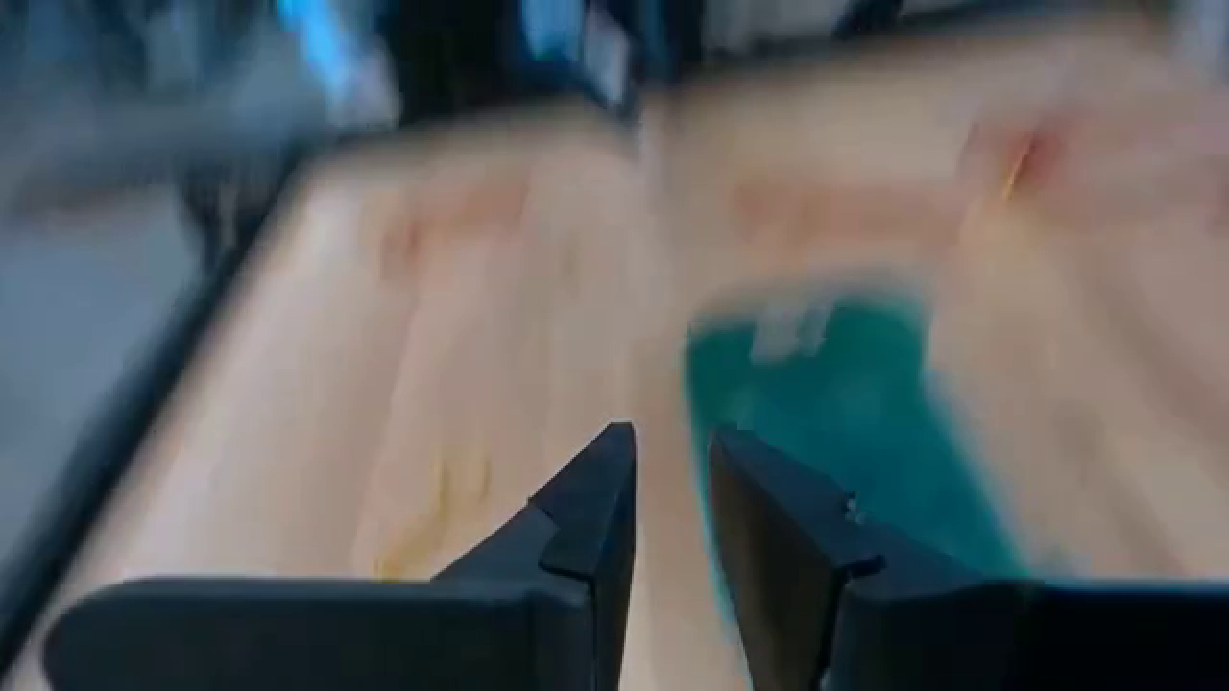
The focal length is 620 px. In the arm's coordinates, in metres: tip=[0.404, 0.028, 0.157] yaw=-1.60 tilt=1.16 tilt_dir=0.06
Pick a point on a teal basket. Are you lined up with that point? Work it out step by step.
Teal basket: at (834, 402)
Where the gripper would land if it went straight down: below the image
Gap right in the image ≈ 0.059 m
Gap up in the image ≈ 0.124 m
Image right, in the arm's axes = (cos(yaw), sin(yaw)) = (cos(-1.60), sin(-1.60)) = (-0.029, -1.000)
Image up, in the arm's axes = (-sin(yaw), cos(yaw)) = (1.000, -0.029)
Move = gap right × image right + gap up × image up = 0.059 × (-0.029, -1.000) + 0.124 × (1.000, -0.029) = (0.122, -0.063) m
New position = tip + move = (0.404, 0.028) + (0.122, -0.063) = (0.526, -0.035) m
Distance to move = √(0.122² + (-0.063)²) = 0.137 m
Lined up (within 0.02 m)? 0.137 ≥ 0.02, so no
